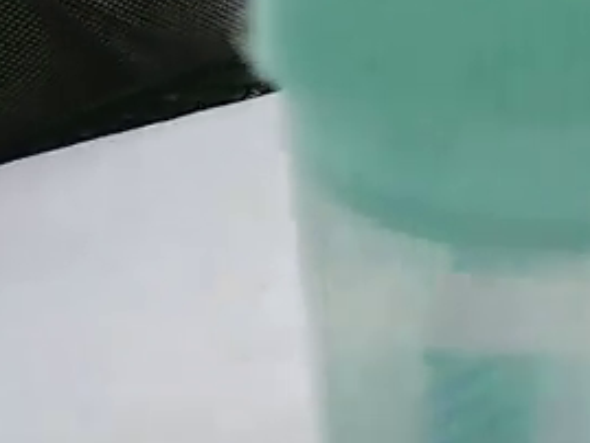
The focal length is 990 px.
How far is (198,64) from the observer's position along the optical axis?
0.695 metres

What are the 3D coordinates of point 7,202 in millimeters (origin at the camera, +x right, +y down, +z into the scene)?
(-118, -7, 437)

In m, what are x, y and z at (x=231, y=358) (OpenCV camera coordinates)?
(-0.022, 0.047, 0.345)

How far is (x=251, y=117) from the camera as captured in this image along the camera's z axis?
1.561 feet

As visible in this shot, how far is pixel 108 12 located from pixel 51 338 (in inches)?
13.33

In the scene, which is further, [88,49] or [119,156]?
[88,49]

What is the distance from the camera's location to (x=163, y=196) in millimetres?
431

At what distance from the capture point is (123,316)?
0.369 m

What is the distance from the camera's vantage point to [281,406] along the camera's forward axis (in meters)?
0.322

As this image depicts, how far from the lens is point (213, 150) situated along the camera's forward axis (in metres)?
0.456

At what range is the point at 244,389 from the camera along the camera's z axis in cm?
33.1

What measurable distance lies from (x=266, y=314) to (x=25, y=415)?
0.286 ft

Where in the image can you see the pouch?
(496, 305)

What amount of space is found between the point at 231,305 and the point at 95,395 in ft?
0.195

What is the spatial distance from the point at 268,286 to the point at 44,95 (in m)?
0.353

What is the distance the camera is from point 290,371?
335 millimetres
